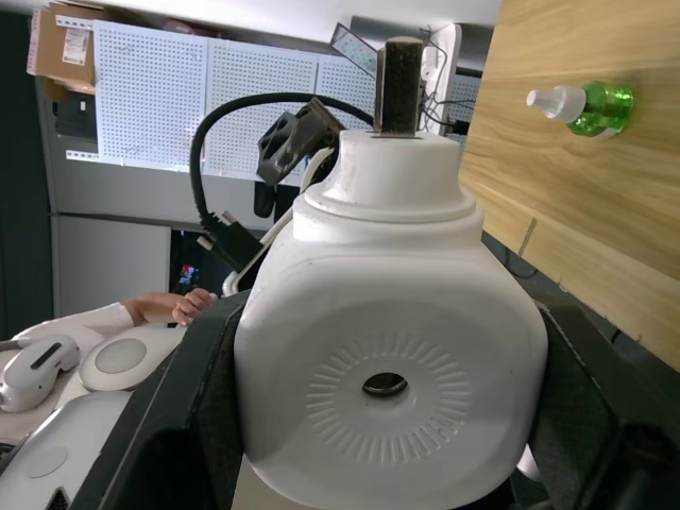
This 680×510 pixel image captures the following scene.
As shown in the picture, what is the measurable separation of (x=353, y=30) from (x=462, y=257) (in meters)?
1.085

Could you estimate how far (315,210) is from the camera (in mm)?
74

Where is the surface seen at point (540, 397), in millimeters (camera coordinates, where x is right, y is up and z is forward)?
(38, -27, 77)

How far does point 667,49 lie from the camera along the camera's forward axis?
1.014 feet

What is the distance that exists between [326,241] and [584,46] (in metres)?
0.463

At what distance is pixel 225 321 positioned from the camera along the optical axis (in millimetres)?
76

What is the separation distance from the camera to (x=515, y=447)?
78 mm

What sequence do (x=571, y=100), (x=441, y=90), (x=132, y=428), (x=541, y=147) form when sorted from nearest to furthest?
(x=132, y=428) < (x=571, y=100) < (x=541, y=147) < (x=441, y=90)

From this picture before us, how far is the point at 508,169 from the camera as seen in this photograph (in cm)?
53.5

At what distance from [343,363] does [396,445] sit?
0.022 metres

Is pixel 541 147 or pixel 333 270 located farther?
pixel 541 147

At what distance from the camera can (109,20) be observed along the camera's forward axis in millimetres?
1286

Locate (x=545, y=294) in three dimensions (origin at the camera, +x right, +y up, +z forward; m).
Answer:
(0.041, -0.008, 0.082)

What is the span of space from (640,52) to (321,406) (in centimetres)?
40.9

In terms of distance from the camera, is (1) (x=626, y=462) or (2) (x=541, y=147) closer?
(1) (x=626, y=462)

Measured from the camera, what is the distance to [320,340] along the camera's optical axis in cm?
6.9

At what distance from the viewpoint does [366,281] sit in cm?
6.5
